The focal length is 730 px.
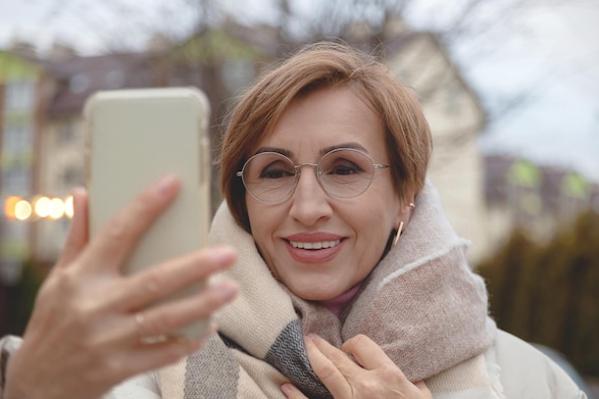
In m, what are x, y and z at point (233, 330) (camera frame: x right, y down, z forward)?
(-0.17, 0.33, 1.87)

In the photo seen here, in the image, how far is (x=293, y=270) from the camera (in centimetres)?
190

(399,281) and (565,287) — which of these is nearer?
(399,281)

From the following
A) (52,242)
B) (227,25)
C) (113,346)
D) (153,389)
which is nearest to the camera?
(113,346)

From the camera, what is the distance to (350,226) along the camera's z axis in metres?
1.88

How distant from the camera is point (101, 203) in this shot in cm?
112

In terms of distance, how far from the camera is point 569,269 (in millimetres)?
12311

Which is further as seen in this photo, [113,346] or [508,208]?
[508,208]

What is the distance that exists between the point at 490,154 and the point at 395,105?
8.52 meters

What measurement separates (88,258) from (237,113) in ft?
3.36

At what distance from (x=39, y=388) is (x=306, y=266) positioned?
0.89 metres

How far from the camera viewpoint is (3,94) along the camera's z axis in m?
23.3

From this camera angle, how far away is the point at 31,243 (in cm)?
2828

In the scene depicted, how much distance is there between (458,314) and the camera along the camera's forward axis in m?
1.92

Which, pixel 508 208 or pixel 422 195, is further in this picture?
pixel 508 208

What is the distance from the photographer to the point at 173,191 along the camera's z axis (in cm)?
106

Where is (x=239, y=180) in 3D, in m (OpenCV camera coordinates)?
(-0.17, -0.05, 2.03)

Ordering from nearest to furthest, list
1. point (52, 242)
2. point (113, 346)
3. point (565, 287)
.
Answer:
point (113, 346), point (565, 287), point (52, 242)

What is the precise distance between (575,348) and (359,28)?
869cm

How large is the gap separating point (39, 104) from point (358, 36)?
2486 centimetres

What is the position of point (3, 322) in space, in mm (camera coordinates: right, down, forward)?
(-5676, 2368, 14136)

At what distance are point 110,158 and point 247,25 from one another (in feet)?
19.1

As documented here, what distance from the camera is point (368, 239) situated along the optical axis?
191 cm
